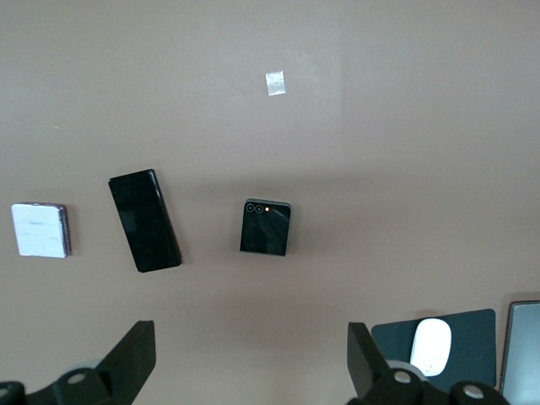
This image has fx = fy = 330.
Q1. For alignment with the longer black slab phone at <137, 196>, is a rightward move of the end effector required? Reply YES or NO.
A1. NO

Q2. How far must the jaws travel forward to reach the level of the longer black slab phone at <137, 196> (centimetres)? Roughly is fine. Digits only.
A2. 34

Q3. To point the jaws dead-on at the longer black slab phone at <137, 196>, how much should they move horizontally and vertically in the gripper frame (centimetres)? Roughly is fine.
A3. 20 left; 5 up

